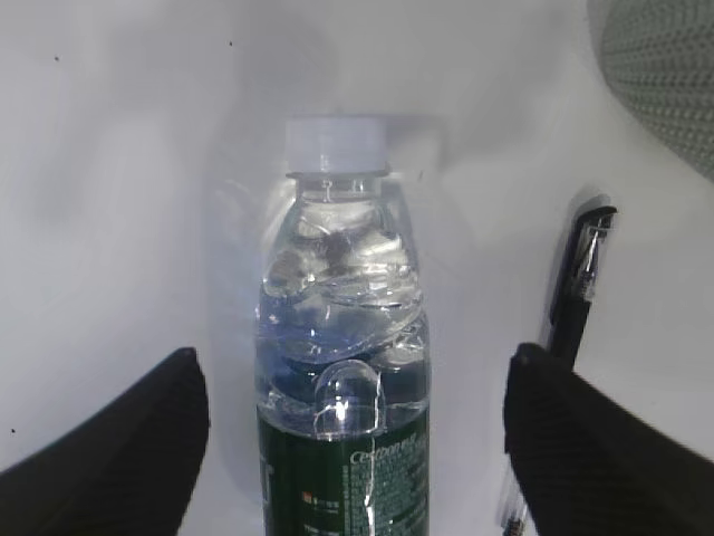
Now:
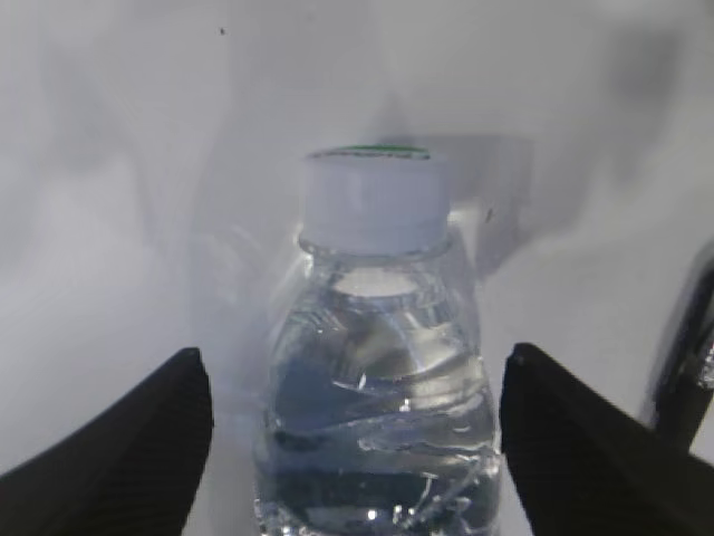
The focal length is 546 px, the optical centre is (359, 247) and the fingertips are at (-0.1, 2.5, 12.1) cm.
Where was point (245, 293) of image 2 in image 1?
[245, 234]
